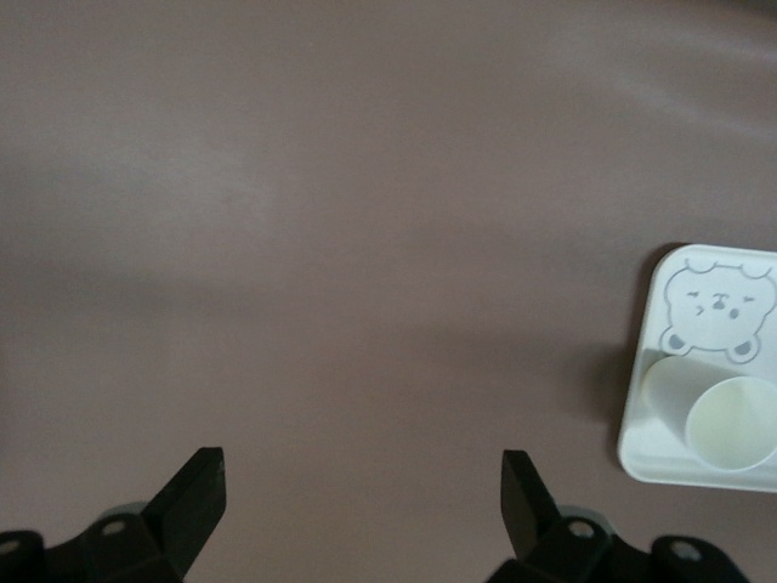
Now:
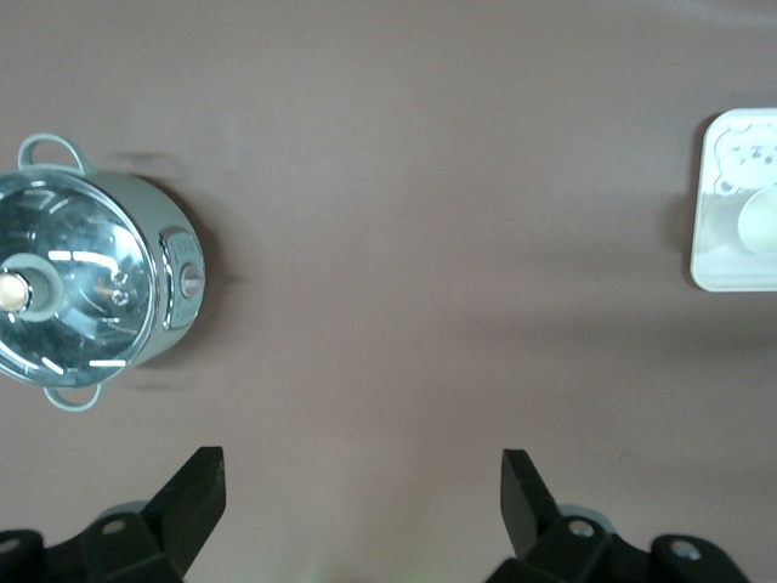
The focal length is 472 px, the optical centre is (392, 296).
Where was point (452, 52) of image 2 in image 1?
[309, 106]
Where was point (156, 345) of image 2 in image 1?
out of view
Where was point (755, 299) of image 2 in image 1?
[696, 490]
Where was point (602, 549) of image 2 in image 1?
on the gripper
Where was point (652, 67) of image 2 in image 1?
[594, 167]
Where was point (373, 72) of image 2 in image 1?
[189, 118]
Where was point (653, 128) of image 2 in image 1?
[588, 251]
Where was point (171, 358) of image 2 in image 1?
out of view
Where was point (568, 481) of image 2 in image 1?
out of view
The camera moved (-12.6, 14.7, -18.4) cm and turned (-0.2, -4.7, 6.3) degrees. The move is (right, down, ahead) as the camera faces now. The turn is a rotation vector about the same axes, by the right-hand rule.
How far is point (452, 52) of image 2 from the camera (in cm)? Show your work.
Same point in image 1: (309, 106)
Lens distortion: small
Without the rotation = (309, 106) rotated by (0.2, 4.7, -6.3) degrees = (328, 115)
Parallax in x = 328 - 452 = -124 px
Pixels from centre = 328 - 392 = -64 px
Depth = (focal length * move right - pixels from centre * move ahead) / parallax = (472 * (-12.6) - (-64) * (-18.4)) / (-124) = (-5947.2 - 1177.6) / (-124) = -7124.8 / (-124) = 57.5 cm
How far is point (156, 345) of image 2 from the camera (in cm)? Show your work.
Same point in image 1: out of view, so can't triangulate
Estimated depth ~ 54.9 cm
